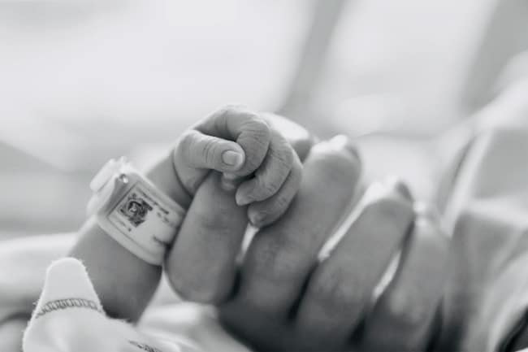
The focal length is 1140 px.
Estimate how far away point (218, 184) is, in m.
0.365
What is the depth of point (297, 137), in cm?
39.1
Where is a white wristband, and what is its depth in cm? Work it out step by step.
Position in the image: (135, 211)
Opposite edges: (100, 171), (166, 248)
Span in pixels = sqrt((166 - 100)^2 + (248 - 171)^2) = 101 px
Physical span: about 3.3 cm
Distance from the camera = focal length * physical span / span in pixels = 1140 * 3.3 / 101 = 37.2 cm
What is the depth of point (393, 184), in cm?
40.2
